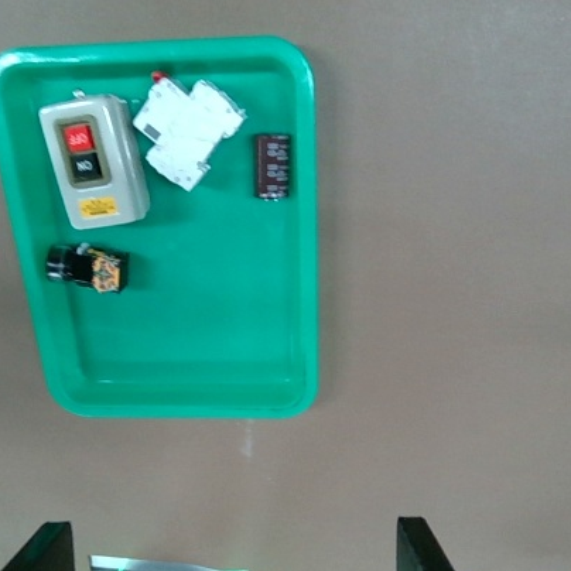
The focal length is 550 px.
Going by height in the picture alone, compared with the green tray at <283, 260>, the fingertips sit lower.
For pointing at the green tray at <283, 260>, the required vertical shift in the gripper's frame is up.
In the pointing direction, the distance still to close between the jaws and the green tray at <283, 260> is 34 cm.
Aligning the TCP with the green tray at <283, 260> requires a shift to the right.
